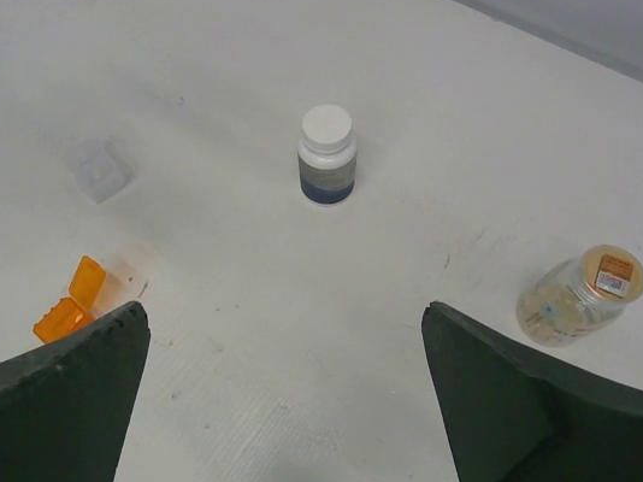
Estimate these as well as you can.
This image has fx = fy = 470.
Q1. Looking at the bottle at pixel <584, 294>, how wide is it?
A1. ~5.1 cm

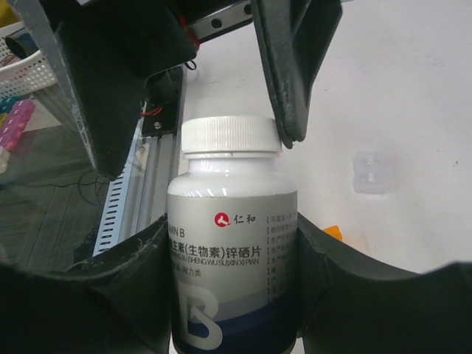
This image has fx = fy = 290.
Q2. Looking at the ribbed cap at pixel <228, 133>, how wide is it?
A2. ~1.2 cm

